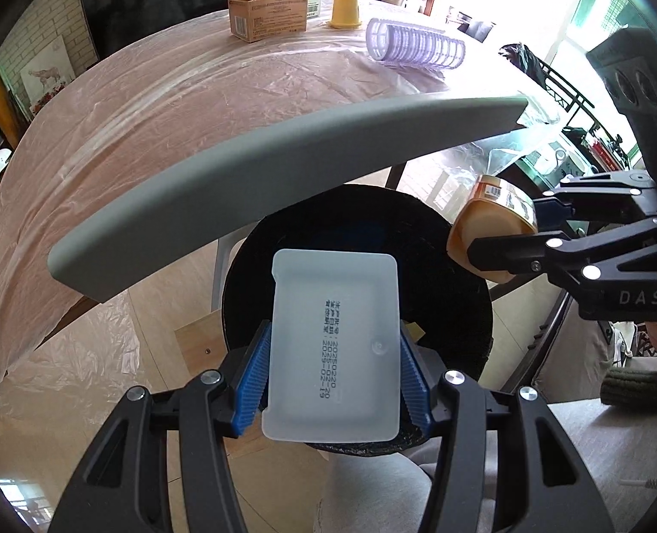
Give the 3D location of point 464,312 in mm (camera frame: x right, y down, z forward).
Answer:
(129, 44, 225)

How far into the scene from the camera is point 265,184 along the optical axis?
9.3cm

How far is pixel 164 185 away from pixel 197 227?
24 millimetres

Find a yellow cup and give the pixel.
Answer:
(345, 11)

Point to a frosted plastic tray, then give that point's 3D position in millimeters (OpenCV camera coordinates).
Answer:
(333, 349), at (2, 31, 96)

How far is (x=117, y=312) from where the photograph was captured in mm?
346

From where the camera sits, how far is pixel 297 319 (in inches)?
3.93

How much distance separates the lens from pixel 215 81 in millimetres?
127

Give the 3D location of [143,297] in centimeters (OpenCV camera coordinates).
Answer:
(-37.1, 6.3, 43.2)

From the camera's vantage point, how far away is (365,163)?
112 millimetres

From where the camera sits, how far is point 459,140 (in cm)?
13.2

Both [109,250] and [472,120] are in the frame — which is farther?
[472,120]

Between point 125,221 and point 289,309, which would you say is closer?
point 125,221

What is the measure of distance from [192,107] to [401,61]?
0.142 meters

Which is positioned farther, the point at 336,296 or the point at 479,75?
the point at 479,75

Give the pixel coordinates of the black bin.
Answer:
[434, 285]

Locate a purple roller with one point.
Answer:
(414, 41)

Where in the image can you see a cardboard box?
(267, 18)

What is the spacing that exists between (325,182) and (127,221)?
81 mm

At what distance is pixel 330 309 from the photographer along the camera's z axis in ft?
0.339

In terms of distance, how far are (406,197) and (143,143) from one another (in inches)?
8.62

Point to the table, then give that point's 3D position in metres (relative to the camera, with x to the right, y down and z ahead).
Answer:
[161, 134], at (-0.087, -0.069, 0.105)

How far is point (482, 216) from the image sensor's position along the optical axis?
10.8cm
